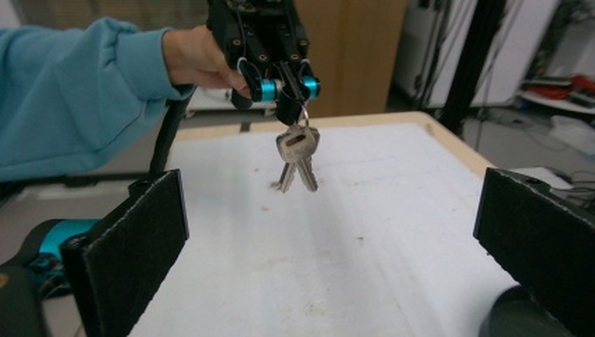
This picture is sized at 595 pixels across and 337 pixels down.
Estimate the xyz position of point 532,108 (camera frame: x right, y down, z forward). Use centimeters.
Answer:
(193.3, -48.6, 248.4)

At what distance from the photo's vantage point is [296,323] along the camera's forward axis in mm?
296

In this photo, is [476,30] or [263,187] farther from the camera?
[476,30]

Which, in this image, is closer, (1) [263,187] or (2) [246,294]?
(2) [246,294]

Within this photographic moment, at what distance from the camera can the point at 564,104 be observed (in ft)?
7.14

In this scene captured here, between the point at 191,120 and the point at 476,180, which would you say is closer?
the point at 476,180

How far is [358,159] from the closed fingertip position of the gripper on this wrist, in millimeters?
444

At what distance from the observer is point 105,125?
32.2cm

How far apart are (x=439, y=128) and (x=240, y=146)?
0.46m

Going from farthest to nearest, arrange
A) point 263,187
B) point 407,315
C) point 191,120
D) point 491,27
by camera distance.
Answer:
point 191,120 > point 491,27 > point 263,187 > point 407,315

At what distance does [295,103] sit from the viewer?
195mm

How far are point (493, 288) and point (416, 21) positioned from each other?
2131 millimetres

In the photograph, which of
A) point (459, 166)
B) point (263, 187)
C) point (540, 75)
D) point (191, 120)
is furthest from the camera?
point (540, 75)

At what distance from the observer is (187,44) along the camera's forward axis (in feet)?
0.94

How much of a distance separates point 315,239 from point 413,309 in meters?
0.13

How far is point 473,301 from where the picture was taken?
319mm

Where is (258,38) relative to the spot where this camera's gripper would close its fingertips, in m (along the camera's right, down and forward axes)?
(-0.039, -0.109, 0.129)

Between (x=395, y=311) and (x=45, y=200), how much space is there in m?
1.52

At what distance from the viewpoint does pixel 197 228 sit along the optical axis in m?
0.40

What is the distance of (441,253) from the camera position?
0.37 meters

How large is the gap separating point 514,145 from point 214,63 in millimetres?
2332

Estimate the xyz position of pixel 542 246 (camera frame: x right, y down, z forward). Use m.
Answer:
(0.055, 0.018, 0.068)

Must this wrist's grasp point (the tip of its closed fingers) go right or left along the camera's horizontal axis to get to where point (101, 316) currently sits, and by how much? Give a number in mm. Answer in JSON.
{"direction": "left", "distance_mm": 45}

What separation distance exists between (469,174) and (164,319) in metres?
0.49

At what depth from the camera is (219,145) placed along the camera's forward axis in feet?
1.89

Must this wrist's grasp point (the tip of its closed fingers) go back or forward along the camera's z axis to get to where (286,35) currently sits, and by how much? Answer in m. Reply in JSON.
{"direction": "forward", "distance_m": 0.122}

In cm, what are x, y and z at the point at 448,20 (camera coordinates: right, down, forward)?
(80.7, -78.8, 161.6)
